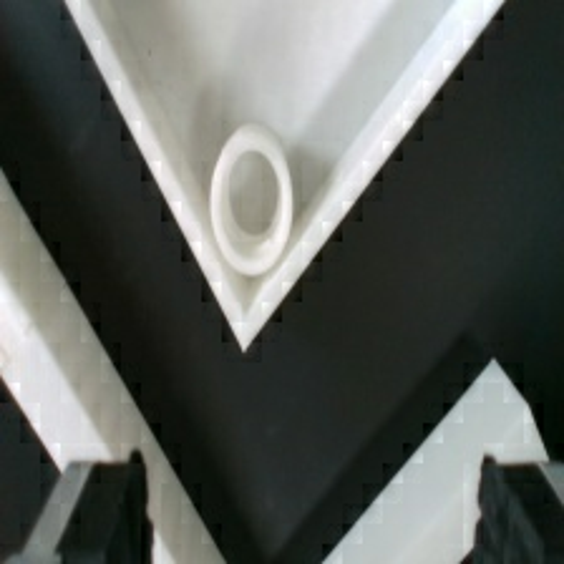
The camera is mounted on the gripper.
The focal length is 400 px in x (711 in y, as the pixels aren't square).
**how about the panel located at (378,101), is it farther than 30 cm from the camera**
no

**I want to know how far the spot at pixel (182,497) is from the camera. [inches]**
About 7.7 in.

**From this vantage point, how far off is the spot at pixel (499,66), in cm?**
Estimated at 18.0 cm.

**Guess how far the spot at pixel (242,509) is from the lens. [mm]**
Estimated at 212 mm.

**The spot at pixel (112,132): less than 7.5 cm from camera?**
no

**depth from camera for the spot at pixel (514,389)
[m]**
Approximately 0.193 m.

